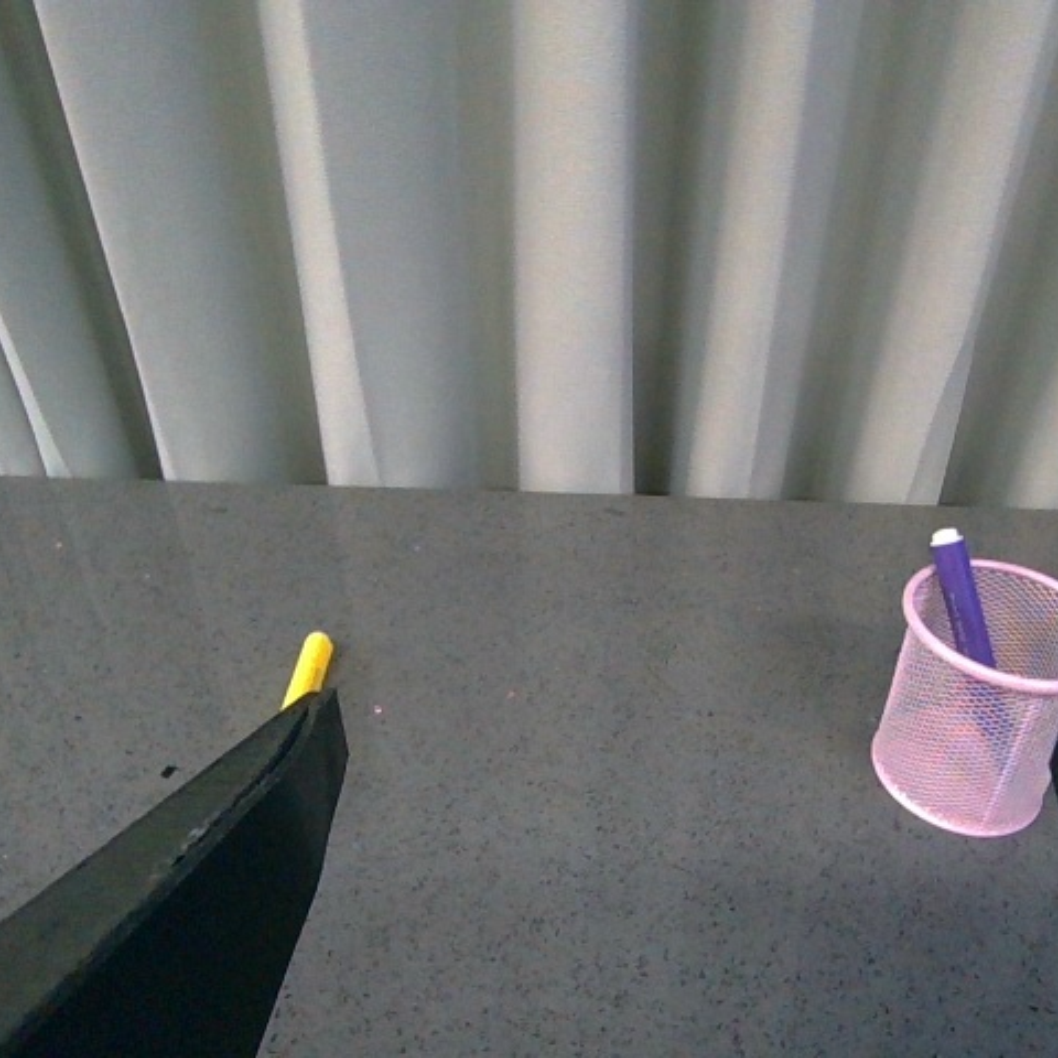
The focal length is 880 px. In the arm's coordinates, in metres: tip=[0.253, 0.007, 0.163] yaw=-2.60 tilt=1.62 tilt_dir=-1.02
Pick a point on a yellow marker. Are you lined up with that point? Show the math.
Yellow marker: pixel (314, 660)
Spot straight below the gripper: below the image
Offset right in the image ~ -0.162 m
Offset up in the image ~ 0.309 m
Image right, in the arm's axes = (cos(yaw), sin(yaw)) = (cos(-2.60), sin(-2.60)) = (-0.857, -0.516)
Image up, in the arm's axes = (-sin(yaw), cos(yaw)) = (0.516, -0.857)
Move = offset right * image right + offset up * image up = -0.162 * (-0.857, -0.516) + 0.309 * (0.516, -0.857) = (0.298, -0.181) m
Goal = tip + move = (0.253, 0.007) + (0.298, -0.181) = (0.551, -0.174) m
Distance to move = sqrt(0.298**2 + (-0.181)**2) = 0.349 m
Lined up (within 0.02 m)? 0.349 >= 0.02, so no
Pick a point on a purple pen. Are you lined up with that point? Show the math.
Purple pen: pixel (951, 552)
Spot straight below the gripper: below the image
Offset right in the image ~ 0.145 m
Offset up in the image ~ 0.264 m
Image right, in the arm's axes = (cos(yaw), sin(yaw)) = (cos(-2.60), sin(-2.60)) = (-0.857, -0.516)
Image up, in the arm's axes = (-sin(yaw), cos(yaw)) = (0.516, -0.857)
Move = offset right * image right + offset up * image up = 0.145 * (-0.857, -0.516) + 0.264 * (0.516, -0.857) = (0.012, -0.301) m
Goal = tip + move = (0.253, 0.007) + (0.012, -0.301) = (0.265, -0.294) m
Distance to move = sqrt(0.012**2 + (-0.301)**2) = 0.301 m
Lined up (within 0.02 m)? 0.301 >= 0.02, so no
